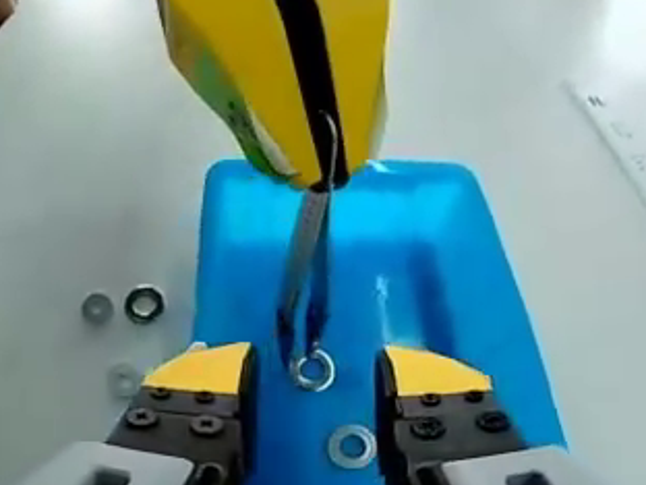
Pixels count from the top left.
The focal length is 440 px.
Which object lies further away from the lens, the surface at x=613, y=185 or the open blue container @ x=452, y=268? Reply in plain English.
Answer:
My answer is the surface at x=613, y=185.
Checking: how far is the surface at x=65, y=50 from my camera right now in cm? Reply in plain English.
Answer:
30.2 cm.
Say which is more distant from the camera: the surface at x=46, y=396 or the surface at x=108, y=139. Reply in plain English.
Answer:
The surface at x=108, y=139 is further away.
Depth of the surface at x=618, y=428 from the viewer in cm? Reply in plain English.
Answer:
Its depth is about 17.7 cm.
